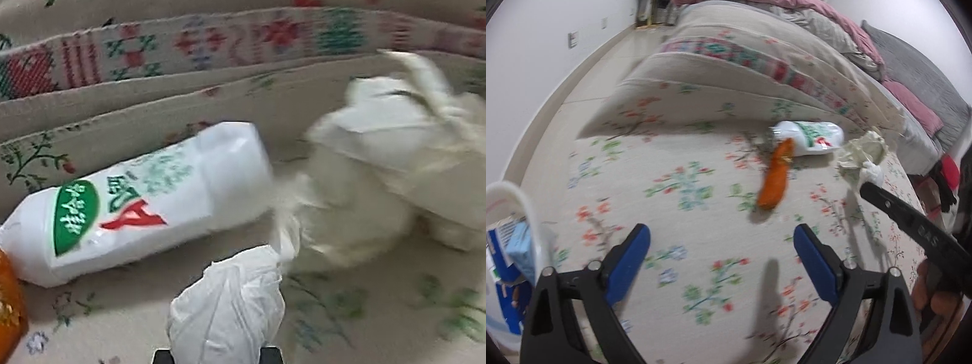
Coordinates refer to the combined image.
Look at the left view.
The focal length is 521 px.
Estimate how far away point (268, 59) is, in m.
0.19
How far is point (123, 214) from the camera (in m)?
0.18
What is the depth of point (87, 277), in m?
0.19
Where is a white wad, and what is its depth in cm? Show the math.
Location: (227, 331)
Edge pixels: (168, 341), (279, 327)
Span in the image = √((279 - 168)² + (341 - 327)²) = 112 px
Real span ≈ 2.7 cm
Depth = focal length · real span / span in the image = 521 · 2.7 / 112 = 12.6 cm
